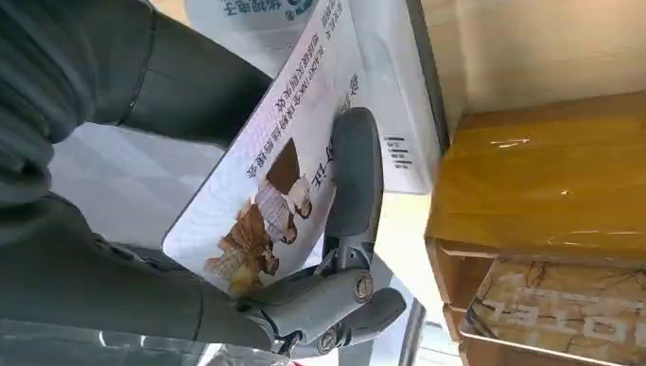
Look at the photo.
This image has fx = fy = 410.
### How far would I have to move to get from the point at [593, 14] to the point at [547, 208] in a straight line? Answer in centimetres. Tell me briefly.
Somewhere around 6.5 cm.

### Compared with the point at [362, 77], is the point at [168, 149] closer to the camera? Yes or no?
no

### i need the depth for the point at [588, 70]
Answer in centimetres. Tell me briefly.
About 14.6 cm.

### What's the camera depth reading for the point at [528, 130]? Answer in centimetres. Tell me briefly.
About 16.1 cm from the camera.

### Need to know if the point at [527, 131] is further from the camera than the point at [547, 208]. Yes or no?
yes

